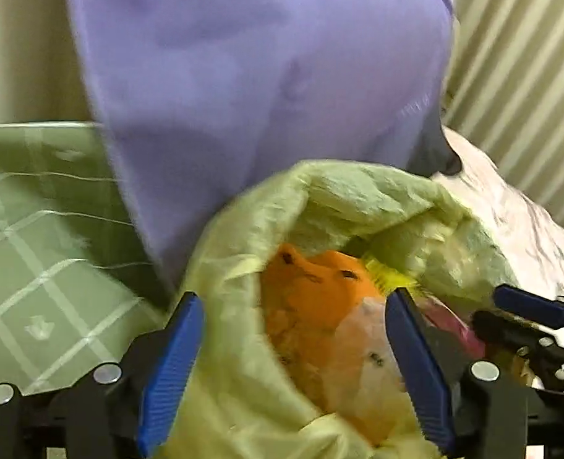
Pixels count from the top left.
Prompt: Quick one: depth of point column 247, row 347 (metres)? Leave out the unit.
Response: 0.173

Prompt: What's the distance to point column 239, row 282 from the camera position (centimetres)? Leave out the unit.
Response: 19.7

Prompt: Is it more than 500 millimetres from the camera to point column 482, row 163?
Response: Yes.

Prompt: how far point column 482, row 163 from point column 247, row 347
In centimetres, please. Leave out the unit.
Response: 122.1

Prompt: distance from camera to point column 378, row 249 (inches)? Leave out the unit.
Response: 12.2

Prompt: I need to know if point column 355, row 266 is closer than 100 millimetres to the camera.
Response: No.

